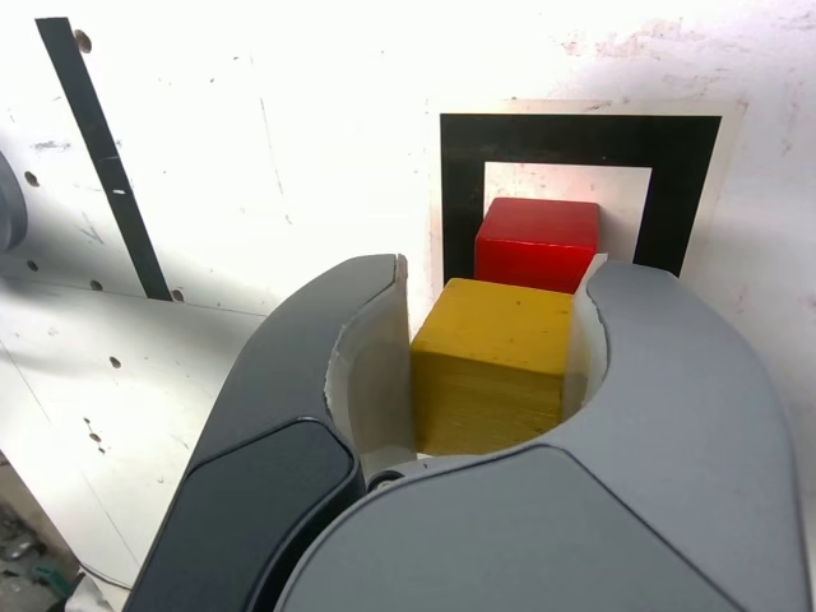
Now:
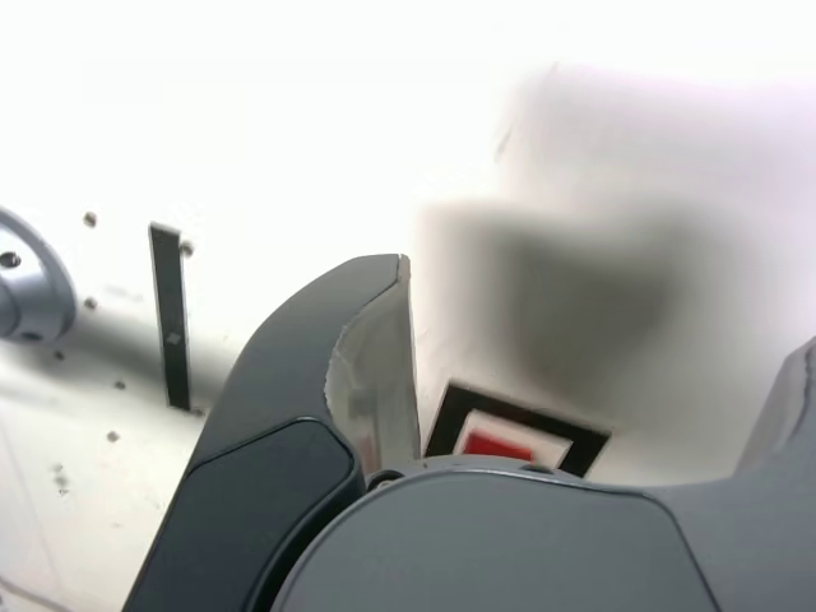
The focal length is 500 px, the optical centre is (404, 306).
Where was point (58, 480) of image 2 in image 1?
[93, 436]
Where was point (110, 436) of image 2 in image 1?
[113, 362]
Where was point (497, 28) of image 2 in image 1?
out of view
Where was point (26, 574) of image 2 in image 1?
[111, 560]
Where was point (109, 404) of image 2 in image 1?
[96, 317]
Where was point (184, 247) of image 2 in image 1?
[79, 38]
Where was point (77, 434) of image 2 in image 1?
[85, 369]
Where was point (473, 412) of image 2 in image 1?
[489, 168]
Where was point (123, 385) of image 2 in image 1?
[99, 285]
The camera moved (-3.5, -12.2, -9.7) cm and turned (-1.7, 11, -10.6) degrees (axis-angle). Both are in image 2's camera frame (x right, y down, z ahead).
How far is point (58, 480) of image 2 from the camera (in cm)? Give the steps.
In image 1: (93, 436)
Lens distortion: small
Corrected for the turn = (93, 436) rotated by (1.7, -11, 10.6) degrees = (-79, 362)
Disparity in x = -79 − 58 = -137 px
Pixels from centre = -79 − 404 = -483 px
Depth = (focal length × move right − pixels from centre × move ahead) / disparity = (500 × (-3.5) − (-483) × (-9.7)) / (-137) = (-1750 − 4685.1) / (-137) = -6435.1 / (-137) = 47.0 cm
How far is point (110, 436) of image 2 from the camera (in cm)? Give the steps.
In image 1: (113, 362)
Lens distortion: small
Corrected for the turn = (113, 362) rotated by (1.7, -11, 10.6) degrees = (-38, 282)
Disparity in y = 282 − 436 = -154 px
Pixels from centre = 282 − 306 = -24 px
Depth = (focal length × move down − pixels from centre × move ahead) / disparity = (500 × (-12.2) − (-24) × (-9.7)) / (-154) = (-6100 − 232.8) / (-154) = -6332.8 / (-154) = 41.1 cm
